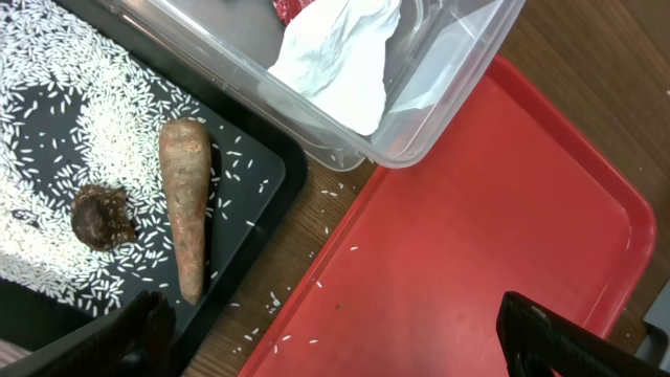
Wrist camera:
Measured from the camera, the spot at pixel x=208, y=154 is 22.4cm away.
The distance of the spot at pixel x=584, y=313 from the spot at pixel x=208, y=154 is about 39.3cm.
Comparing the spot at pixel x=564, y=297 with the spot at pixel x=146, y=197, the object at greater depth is the spot at pixel x=564, y=297.
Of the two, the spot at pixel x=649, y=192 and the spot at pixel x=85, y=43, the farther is the spot at pixel x=649, y=192.
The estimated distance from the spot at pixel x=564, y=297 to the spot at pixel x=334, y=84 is 31.1cm.
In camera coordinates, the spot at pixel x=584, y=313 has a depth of 34.8cm.
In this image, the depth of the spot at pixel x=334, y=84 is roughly 25.5cm.
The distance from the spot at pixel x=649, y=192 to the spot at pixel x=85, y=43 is 54.1cm.
